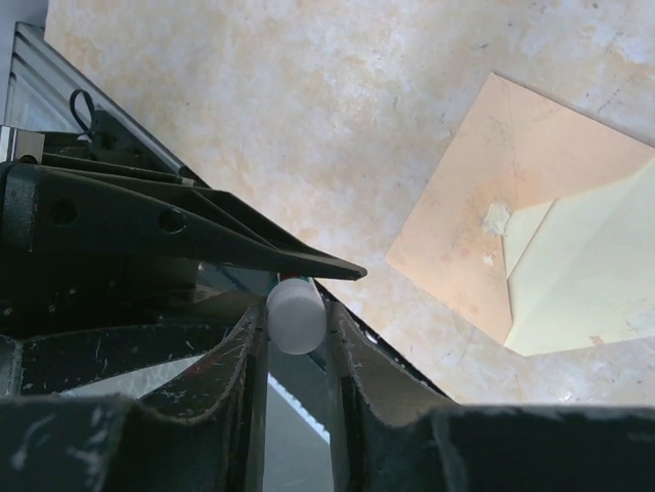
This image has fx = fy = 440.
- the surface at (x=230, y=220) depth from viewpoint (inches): 7.1
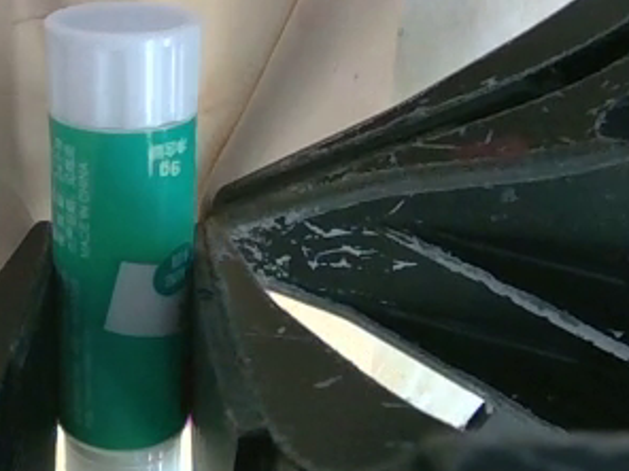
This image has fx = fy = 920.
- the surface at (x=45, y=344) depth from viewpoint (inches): 4.3
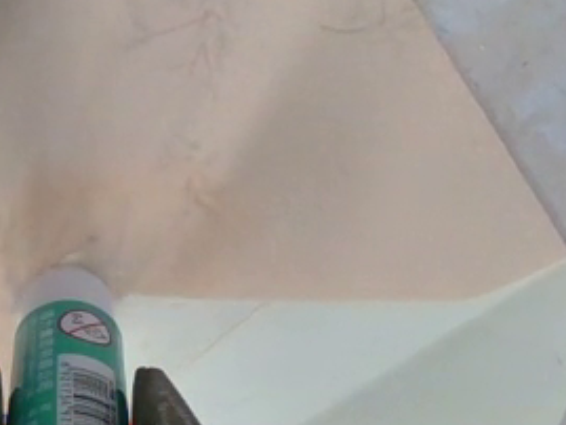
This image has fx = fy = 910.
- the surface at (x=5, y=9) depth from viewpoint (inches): 5.9
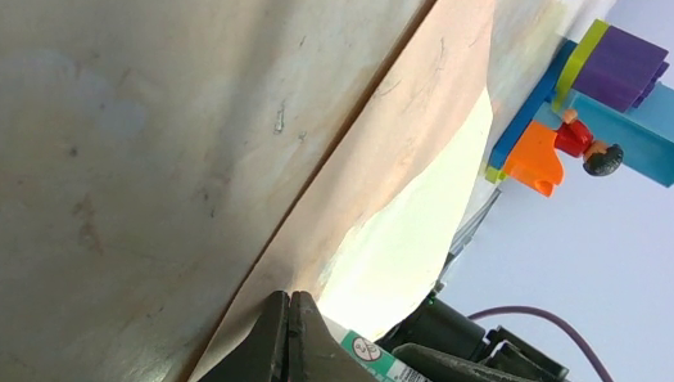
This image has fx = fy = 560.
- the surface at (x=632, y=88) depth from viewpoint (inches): 14.4
